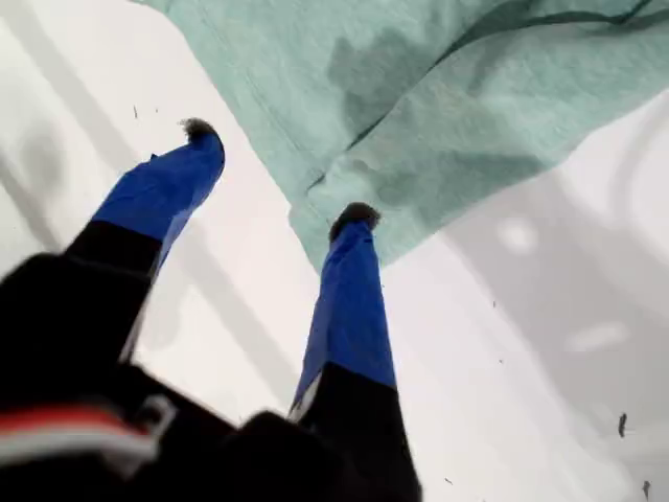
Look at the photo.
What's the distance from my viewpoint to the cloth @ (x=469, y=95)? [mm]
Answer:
174 millimetres
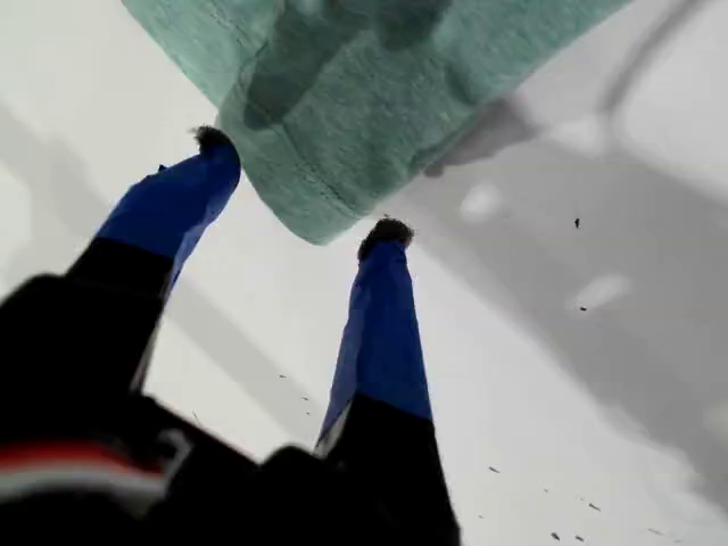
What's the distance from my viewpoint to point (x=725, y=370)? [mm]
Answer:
145 millimetres
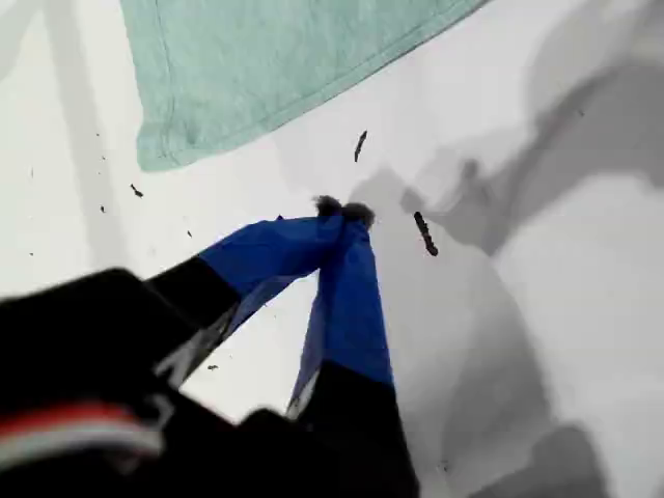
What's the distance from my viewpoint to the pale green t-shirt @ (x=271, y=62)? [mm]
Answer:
192 millimetres
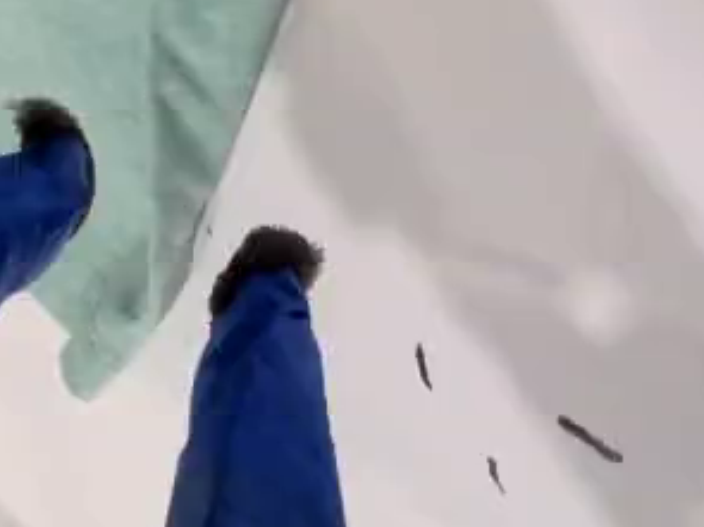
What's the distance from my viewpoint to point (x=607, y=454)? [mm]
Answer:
258 millimetres
